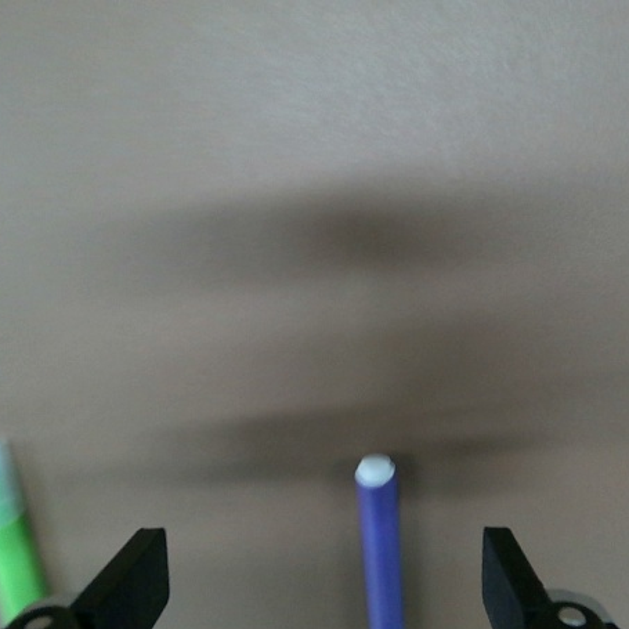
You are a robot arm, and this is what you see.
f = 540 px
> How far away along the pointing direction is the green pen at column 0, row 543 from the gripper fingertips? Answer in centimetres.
Around 5.8 centimetres forward.
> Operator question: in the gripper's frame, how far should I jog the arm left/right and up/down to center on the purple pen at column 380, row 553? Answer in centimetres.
Move 1.9 centimetres right and 2.8 centimetres down.
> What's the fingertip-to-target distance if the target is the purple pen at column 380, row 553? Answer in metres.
I estimate 0.058 metres.
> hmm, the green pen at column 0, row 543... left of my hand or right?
Left.
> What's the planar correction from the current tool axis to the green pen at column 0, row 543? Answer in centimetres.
You'd move 14.2 centimetres left and 3.0 centimetres down.
